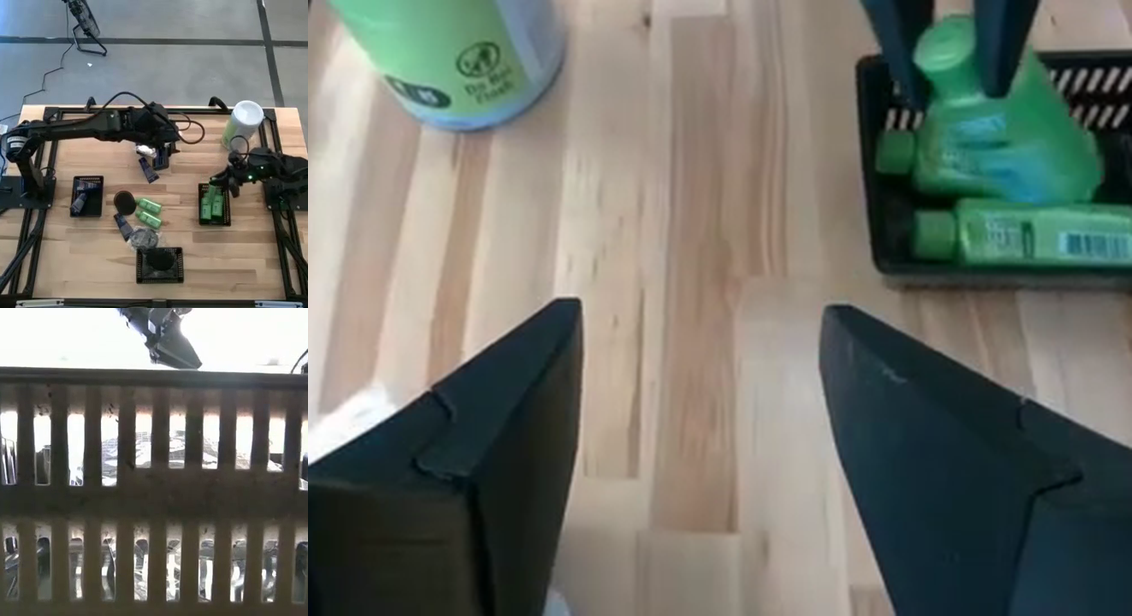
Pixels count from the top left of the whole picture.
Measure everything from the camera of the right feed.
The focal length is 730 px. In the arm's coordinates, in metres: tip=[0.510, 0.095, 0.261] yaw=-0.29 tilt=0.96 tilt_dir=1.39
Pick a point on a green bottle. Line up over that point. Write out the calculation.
Green bottle: pixel (993, 126)
Spot straight below the gripper: (754, 585)
Error right in the image ≈ 0.108 m
Error up in the image ≈ 0.147 m
Image right, in the arm's axes = (cos(yaw), sin(yaw)) = (cos(-0.29), sin(-0.29)) = (0.958, -0.286)
Image up, in the arm's axes = (-sin(yaw), cos(yaw)) = (0.286, 0.958)
Move = error right × image right + error up × image up = 0.108 × (0.958, -0.286) + 0.147 × (0.286, 0.958) = (0.146, 0.110) m
New position = tip + move = (0.510, 0.095) + (0.146, 0.110) = (0.656, 0.205) m
Distance to move = √(0.146² + 0.110²) = 0.183 m
Lined up already (within 0.02 m)? 0.183 ≥ 0.02, so no
